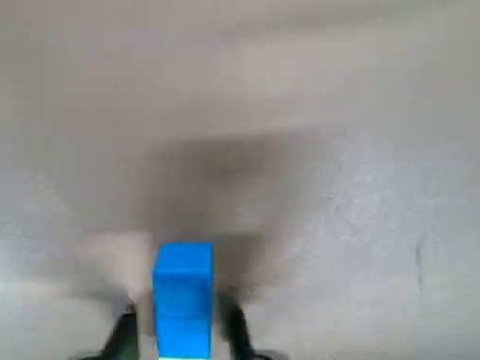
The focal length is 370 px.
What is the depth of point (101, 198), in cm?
13.5
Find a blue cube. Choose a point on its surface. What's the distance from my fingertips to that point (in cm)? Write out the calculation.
Where the fingertips would meet: at (185, 328), depth ≈ 15.6 cm
Blue cube: at (182, 287), depth ≈ 12.1 cm
Forward = object depth - fingertip depth = 12.1 - 15.6 = -3.5 cm
Right of the fingertips ≈ 0.1 cm
Down from the fingertips ≈ -2.6 cm
Distance = √(forward² + right² + down²) = √((-3.5)² + 0.1² + (-2.6)²) = 4.4 cm
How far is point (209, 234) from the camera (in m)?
0.139
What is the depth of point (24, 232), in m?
0.142
